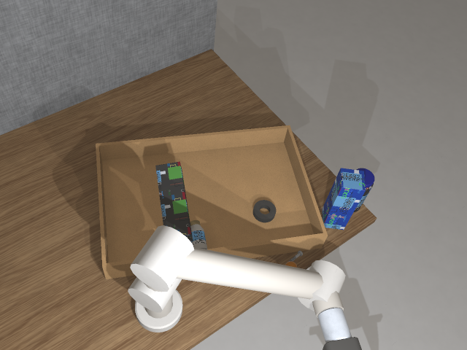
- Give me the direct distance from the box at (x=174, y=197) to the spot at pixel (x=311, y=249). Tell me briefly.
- Estimated: 42 cm.
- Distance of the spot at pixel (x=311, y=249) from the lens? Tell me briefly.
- Looks like 140 cm.
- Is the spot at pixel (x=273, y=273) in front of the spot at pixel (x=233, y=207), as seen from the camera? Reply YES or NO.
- YES
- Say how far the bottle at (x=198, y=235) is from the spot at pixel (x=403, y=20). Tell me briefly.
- It comes to 239 cm.
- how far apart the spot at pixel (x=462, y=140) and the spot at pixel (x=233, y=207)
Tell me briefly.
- Around 163 cm, point to point.
